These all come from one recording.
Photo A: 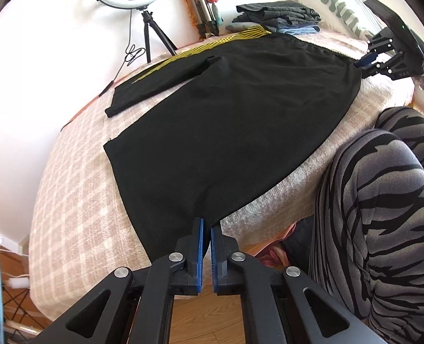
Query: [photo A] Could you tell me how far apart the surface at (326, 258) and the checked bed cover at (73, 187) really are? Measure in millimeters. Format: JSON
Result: {"value_mm": 341}
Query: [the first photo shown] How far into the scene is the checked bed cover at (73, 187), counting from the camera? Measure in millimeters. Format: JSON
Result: {"value_mm": 214}
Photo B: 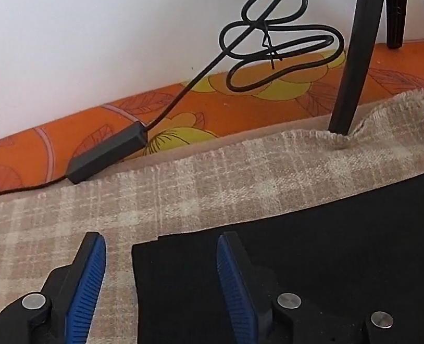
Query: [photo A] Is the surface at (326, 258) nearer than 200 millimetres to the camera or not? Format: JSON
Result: {"value": true}
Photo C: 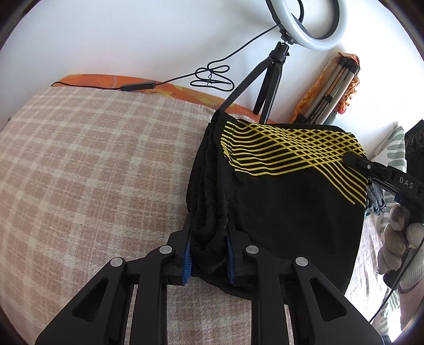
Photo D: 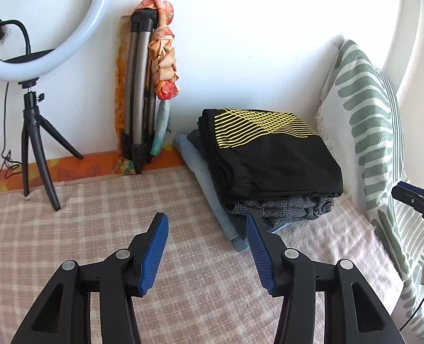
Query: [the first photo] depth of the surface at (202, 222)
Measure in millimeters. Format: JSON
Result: {"value_mm": 110}
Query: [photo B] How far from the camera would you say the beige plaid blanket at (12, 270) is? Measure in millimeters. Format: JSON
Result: {"value_mm": 184}
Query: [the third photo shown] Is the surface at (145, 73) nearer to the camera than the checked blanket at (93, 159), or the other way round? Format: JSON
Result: {"value": "checked blanket at (93, 159)"}
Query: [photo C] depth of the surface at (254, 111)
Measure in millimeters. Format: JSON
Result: {"value_mm": 382}
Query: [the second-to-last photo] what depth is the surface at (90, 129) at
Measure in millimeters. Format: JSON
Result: {"value_mm": 168}
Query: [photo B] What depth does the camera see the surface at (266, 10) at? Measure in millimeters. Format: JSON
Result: {"value_mm": 231}
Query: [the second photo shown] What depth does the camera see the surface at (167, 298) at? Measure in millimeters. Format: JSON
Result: {"value_mm": 153}
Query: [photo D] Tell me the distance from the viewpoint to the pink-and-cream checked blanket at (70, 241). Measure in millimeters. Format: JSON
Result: {"value_mm": 228}
